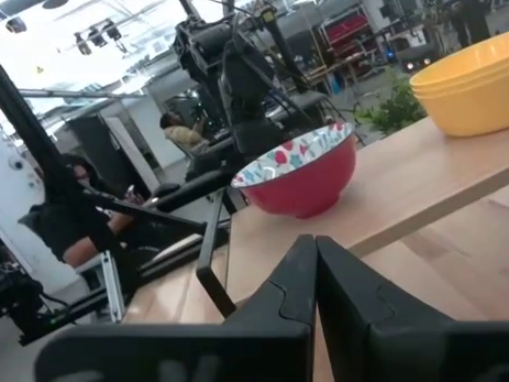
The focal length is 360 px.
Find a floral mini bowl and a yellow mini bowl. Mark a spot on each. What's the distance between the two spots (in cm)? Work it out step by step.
Floral mini bowl: pixel (294, 182), depth ≈ 27.1 cm
Yellow mini bowl: pixel (479, 77), depth ≈ 27.4 cm
Offset in the image plane ≈ 16.5 cm
Depth offset = 27.4 - 27.1 = 0.3 cm
Total distance = sqrt(offset in the image plane^2 + depth offset^2) = sqrt(16.5^2 + 0.3^2) = 16.5 cm
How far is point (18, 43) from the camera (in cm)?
328.2
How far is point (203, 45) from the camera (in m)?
0.516
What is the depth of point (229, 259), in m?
0.319
